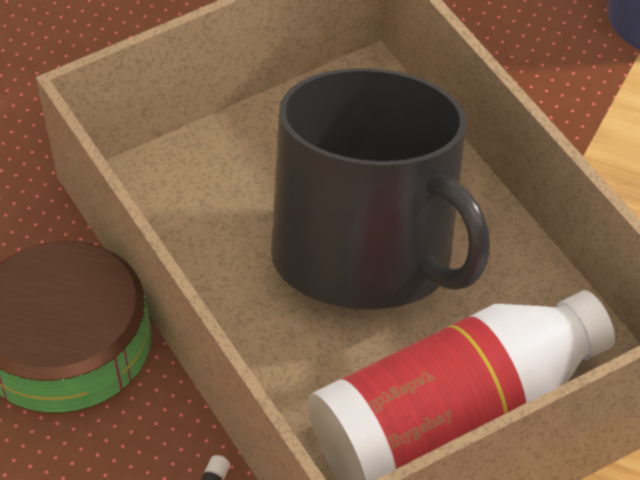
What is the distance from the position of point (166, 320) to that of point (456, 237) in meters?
0.157

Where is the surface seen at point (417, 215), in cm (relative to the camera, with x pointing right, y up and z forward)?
(4.5, 1.1, 96.9)

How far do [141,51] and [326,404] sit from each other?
0.234 meters

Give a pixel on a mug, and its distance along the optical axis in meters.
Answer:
(372,207), 0.959 meters

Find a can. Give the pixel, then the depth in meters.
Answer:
[69, 326], 0.985 meters

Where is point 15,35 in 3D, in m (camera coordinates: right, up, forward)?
(-0.171, 0.115, 1.166)

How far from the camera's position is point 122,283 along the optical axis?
1.001 m

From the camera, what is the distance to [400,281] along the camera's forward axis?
0.987m

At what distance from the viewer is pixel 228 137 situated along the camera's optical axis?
1103mm

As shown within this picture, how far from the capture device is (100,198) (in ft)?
3.343

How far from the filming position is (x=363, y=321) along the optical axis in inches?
40.11

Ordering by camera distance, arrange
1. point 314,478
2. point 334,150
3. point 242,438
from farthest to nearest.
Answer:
point 334,150 > point 242,438 > point 314,478

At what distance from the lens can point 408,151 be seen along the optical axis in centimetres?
103.6

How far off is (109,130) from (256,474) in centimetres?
21.9

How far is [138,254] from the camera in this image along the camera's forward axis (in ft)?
3.262

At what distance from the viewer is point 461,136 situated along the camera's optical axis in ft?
3.187

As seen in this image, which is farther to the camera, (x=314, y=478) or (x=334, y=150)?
(x=334, y=150)

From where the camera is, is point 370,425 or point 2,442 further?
point 2,442
